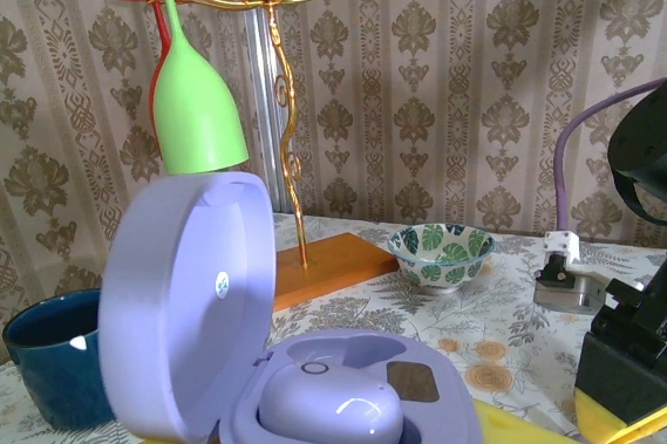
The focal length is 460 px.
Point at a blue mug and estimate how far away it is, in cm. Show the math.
Pixel: (43, 332)
Endpoints: (49, 298), (64, 429)
Apparent size = sqrt((64 - 49)**2 + (429 - 298)**2) = 132 px
Real size ~ 11.0 cm
Depth = focal length * real size / apparent size = 460 * 11.0 / 132 = 38.3 cm
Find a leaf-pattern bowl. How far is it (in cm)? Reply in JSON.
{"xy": [419, 247], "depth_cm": 58.0}
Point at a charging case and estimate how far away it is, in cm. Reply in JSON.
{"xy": [186, 298], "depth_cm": 9.4}
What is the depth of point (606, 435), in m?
0.276
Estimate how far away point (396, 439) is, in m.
0.075
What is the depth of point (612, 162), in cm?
26.9
